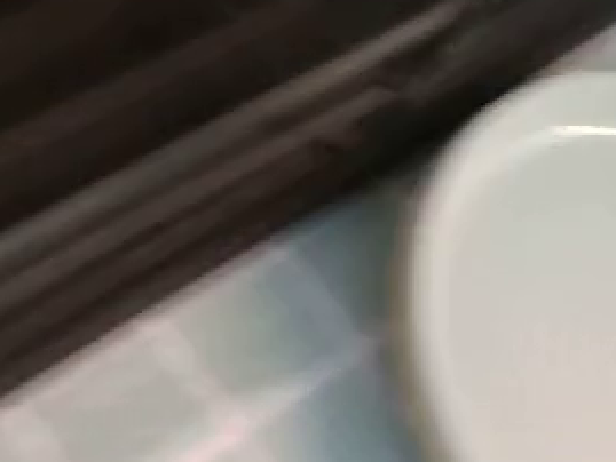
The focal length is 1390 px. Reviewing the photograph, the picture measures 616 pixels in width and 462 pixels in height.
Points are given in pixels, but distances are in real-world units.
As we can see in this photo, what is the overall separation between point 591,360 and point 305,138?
12.2cm

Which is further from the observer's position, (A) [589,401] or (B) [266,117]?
(A) [589,401]

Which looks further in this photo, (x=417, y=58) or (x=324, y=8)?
(x=324, y=8)

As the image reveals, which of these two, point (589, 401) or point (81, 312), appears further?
point (589, 401)

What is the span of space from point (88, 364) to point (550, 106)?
0.571 ft

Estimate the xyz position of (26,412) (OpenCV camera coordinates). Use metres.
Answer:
(-0.075, 0.048, 0.381)

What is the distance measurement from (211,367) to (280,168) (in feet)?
0.202

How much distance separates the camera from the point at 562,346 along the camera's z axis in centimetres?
43.6

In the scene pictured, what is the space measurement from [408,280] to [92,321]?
0.311 feet

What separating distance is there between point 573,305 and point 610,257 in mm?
25

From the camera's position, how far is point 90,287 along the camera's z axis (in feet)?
1.191

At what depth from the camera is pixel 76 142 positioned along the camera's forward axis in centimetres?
41.5

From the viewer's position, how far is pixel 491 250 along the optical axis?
44.0 centimetres

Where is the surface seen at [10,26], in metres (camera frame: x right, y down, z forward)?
(-0.091, -0.063, 0.428)

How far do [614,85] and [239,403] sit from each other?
0.563ft

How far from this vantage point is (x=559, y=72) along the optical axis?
0.501 m

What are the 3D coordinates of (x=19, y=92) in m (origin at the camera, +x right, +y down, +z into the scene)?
(-0.086, -0.041, 0.418)

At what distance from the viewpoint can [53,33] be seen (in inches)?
16.97

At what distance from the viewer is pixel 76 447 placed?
38.1 cm

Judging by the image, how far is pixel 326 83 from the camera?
1.259 feet

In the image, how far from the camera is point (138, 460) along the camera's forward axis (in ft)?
1.263
